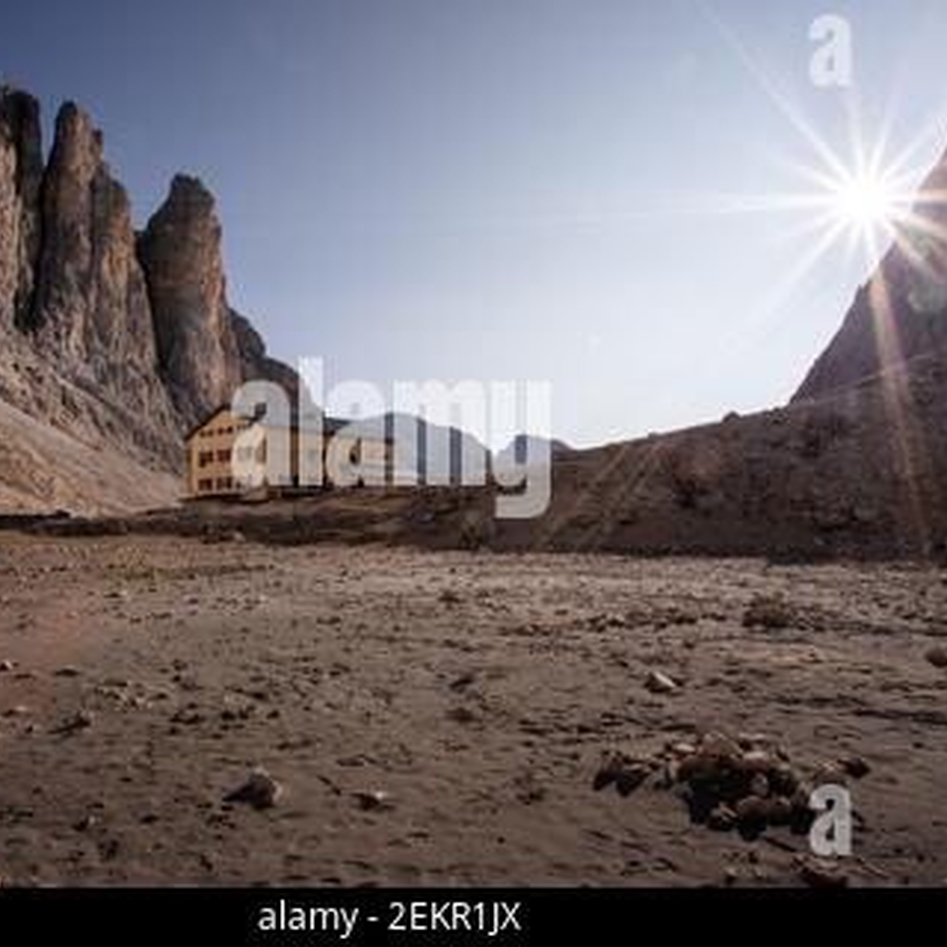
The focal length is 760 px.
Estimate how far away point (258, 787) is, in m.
4.844
